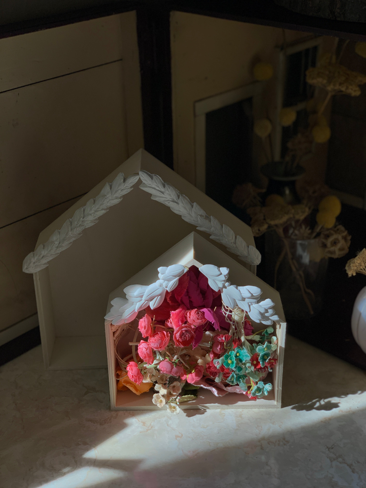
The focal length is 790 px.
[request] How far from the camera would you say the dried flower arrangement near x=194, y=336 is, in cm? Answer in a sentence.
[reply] The camera sees the dried flower arrangement near x=194, y=336 at a depth of 90.1 cm.
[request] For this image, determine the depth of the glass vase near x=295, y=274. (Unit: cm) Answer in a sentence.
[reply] From where the picture was taken, the glass vase near x=295, y=274 is about 111.4 cm away.
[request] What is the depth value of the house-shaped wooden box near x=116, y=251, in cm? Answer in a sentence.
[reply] By my estimate, the house-shaped wooden box near x=116, y=251 is 99.5 cm from the camera.
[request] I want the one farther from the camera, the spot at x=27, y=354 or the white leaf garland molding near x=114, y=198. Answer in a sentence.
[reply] Of the pair the spot at x=27, y=354 and the white leaf garland molding near x=114, y=198, the one farther out is the spot at x=27, y=354.
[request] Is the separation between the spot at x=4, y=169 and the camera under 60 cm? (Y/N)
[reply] N
